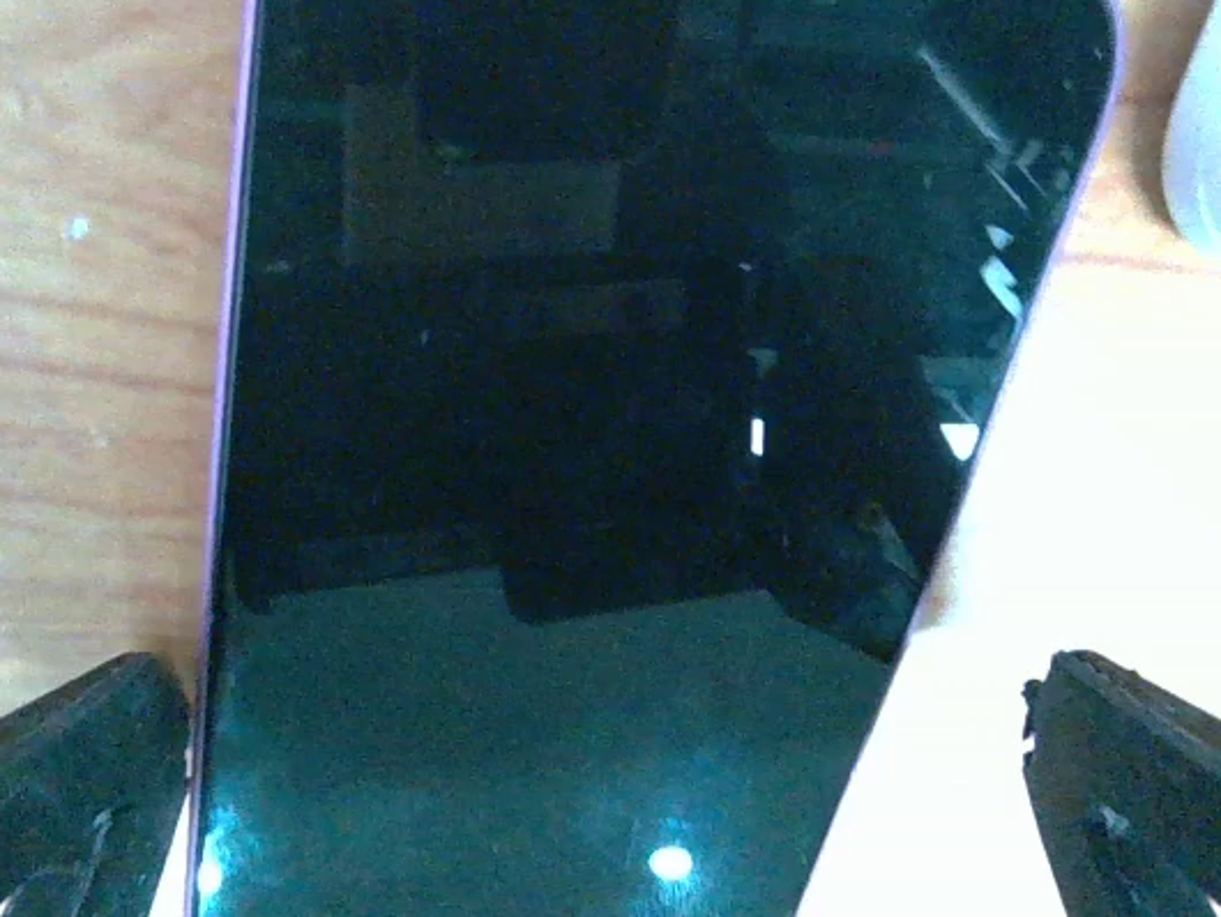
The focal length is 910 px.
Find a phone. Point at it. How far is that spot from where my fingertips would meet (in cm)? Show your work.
Where the fingertips would meet: pixel (604, 708), depth ≈ 9.5 cm
Phone: pixel (669, 146), depth ≈ 7.9 cm
Forward = object depth - fingertip depth = 7.9 - 9.5 = -1.6 cm
Right of the fingertips ≈ 0.5 cm
Down from the fingertips ≈ -5.5 cm
Straight-line distance = √(forward² + right² + down²) = √((-1.6)² + 0.5² + (-5.5)²) = 5.7 cm
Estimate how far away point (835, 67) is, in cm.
7.9
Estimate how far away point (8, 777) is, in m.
0.068
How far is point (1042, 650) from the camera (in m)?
0.109
